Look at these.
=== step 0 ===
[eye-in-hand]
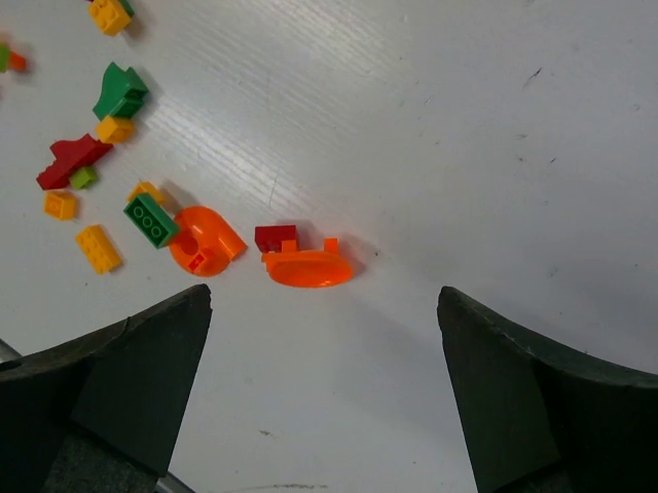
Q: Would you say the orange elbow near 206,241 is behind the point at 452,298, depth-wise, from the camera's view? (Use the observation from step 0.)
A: Yes.
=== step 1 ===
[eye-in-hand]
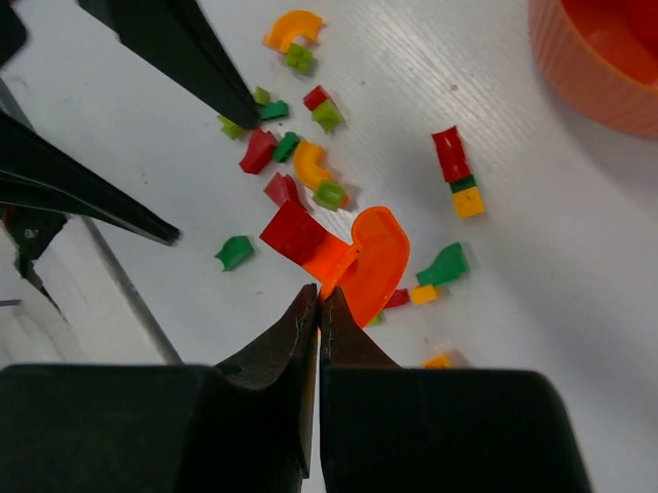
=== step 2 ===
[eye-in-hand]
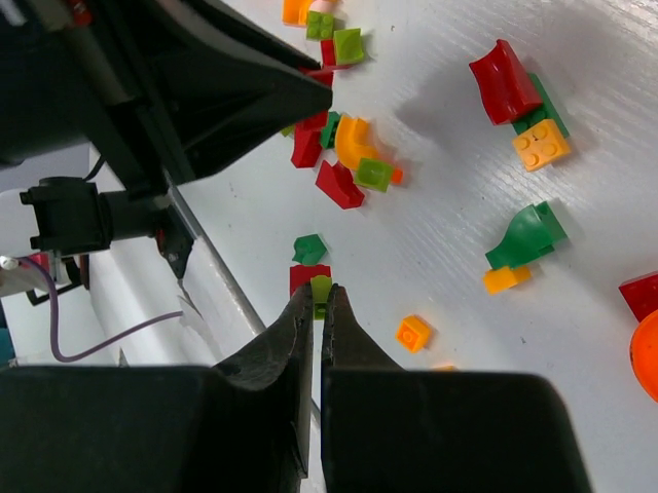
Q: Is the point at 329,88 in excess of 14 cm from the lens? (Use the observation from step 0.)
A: Yes.
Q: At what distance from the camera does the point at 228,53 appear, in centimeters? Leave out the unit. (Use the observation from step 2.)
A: 14.4
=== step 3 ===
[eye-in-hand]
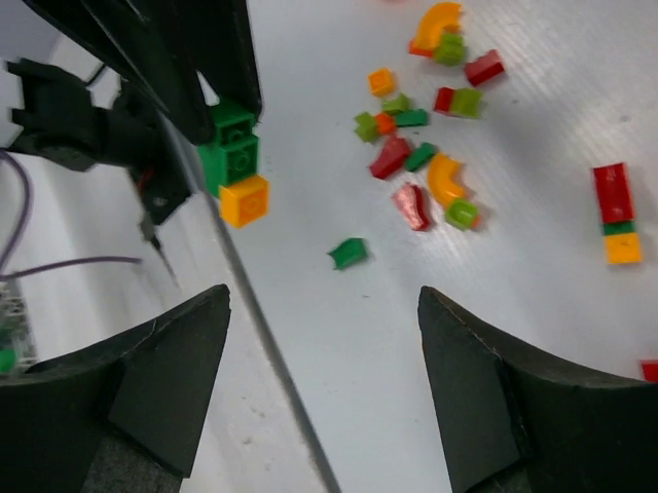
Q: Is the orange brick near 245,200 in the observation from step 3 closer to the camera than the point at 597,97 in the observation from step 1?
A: Yes.
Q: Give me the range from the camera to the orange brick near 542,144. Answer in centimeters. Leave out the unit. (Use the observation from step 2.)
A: 16.4
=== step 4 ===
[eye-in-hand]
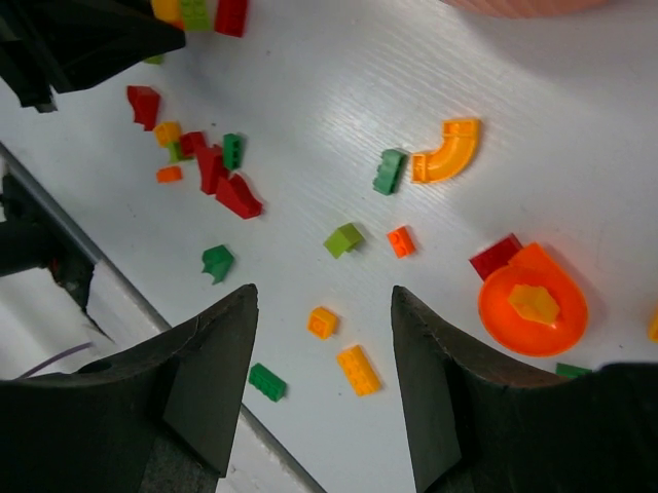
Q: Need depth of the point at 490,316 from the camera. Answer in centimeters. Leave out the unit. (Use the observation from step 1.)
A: 25.9
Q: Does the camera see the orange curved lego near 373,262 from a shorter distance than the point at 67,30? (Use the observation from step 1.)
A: Yes.
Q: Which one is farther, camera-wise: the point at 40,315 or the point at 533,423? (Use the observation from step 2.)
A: point at 40,315
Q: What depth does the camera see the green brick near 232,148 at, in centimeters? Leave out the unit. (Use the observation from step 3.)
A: 13.9
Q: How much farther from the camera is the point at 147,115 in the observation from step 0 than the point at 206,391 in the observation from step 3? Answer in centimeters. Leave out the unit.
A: 13.1
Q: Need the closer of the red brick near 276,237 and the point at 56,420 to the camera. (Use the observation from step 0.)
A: point at 56,420
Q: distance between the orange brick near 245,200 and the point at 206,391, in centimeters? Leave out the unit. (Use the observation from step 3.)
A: 6.7
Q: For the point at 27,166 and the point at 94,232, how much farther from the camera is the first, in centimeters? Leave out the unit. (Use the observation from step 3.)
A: 12.8
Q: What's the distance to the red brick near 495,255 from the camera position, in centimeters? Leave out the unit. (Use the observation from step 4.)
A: 20.0
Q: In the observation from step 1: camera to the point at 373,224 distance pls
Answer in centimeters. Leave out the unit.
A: 15.9
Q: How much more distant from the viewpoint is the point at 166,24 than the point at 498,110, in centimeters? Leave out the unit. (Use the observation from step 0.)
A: 3.3
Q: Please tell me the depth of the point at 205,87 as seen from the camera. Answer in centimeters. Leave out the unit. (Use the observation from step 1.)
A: 14.2
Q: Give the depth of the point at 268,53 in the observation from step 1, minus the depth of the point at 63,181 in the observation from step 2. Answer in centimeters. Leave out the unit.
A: -13.3
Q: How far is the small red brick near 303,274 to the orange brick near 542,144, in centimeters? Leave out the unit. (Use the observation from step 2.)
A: 11.1
